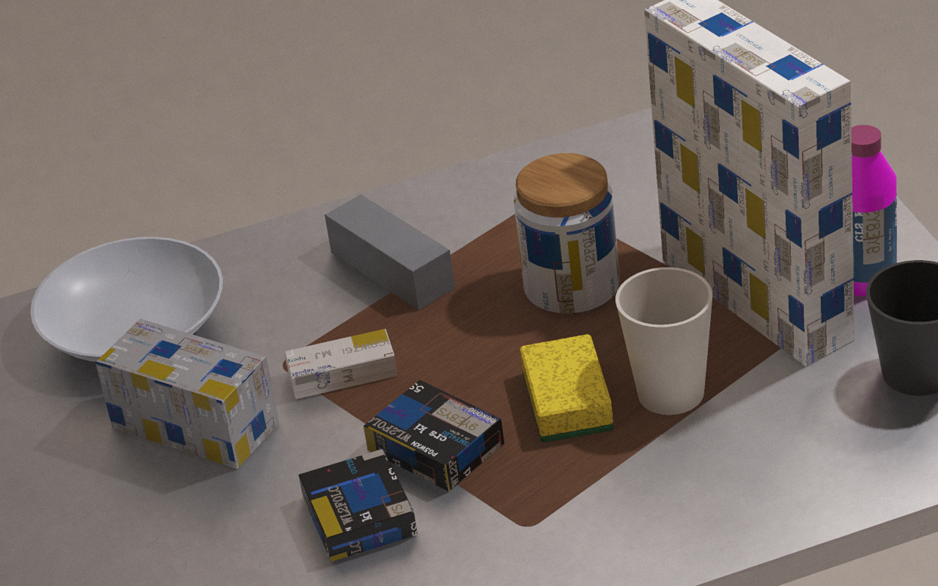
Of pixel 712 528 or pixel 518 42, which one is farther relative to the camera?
pixel 518 42

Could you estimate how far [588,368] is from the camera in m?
2.076

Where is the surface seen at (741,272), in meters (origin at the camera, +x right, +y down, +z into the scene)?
(0.234, -0.018, 2.121)

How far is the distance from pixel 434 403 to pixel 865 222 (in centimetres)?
40.2

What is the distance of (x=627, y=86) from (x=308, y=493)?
1.958 meters

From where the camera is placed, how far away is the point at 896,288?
2.063 metres

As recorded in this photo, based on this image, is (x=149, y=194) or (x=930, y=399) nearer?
(x=930, y=399)

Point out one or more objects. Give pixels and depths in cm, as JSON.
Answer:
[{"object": "sponge", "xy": [566, 388], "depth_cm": 205.8}]

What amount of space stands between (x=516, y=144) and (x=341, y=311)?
1.565m

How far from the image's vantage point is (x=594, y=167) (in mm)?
2149

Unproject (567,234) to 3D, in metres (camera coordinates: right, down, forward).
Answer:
(0.085, -0.050, 2.126)

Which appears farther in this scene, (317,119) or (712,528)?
(317,119)

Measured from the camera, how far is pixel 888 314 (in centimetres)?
206.9

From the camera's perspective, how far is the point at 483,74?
3.927m

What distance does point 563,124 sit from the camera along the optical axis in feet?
12.432

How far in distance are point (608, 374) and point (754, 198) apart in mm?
201

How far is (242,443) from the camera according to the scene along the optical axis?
2.067 m

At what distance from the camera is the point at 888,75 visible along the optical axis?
3.800 m
